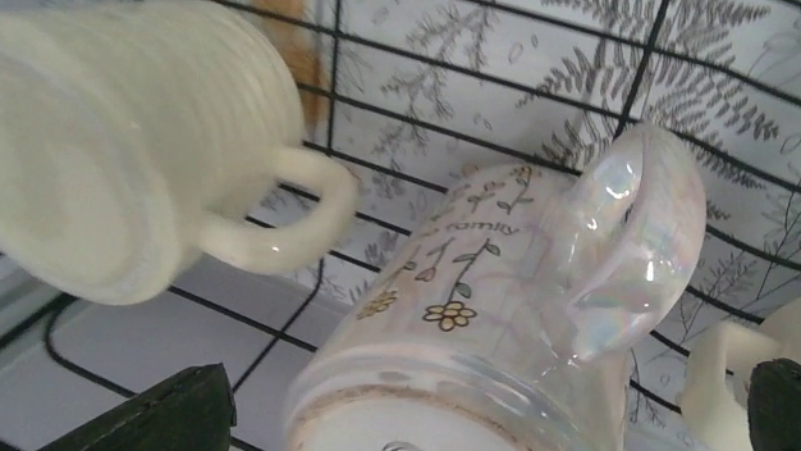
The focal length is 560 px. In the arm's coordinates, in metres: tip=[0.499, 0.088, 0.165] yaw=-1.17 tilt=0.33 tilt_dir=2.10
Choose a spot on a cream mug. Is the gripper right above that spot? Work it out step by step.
Cream mug: pixel (118, 123)
Going straight down, the gripper lands at: (609, 112)
Gap right in the picture ≈ -0.126 m
Gap up in the picture ≈ 0.021 m
Picture right, in the arm's axes = (cos(yaw), sin(yaw)) = (cos(-1.17), sin(-1.17)) = (0.390, -0.921)
Picture up, in the arm's axes = (-sin(yaw), cos(yaw)) = (0.921, 0.390)
Move = gap right × picture right + gap up × picture up = -0.126 × (0.390, -0.921) + 0.021 × (0.921, 0.390) = (-0.030, 0.124) m
New position = tip + move = (0.499, 0.088) + (-0.030, 0.124) = (0.469, 0.212) m
Distance to move = √((-0.030)² + 0.124²) = 0.128 m
Lined up (within 0.02 m)? 0.128 ≥ 0.02, so no
